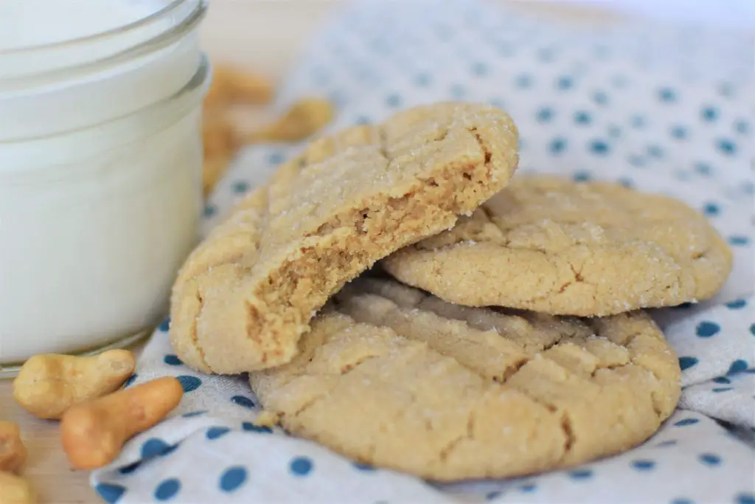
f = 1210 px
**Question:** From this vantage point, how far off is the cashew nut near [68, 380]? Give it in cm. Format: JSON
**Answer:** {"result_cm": 21.6}

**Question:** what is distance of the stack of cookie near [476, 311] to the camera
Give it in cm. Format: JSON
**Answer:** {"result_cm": 22.0}

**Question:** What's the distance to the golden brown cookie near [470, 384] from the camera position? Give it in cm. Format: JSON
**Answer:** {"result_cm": 19.7}

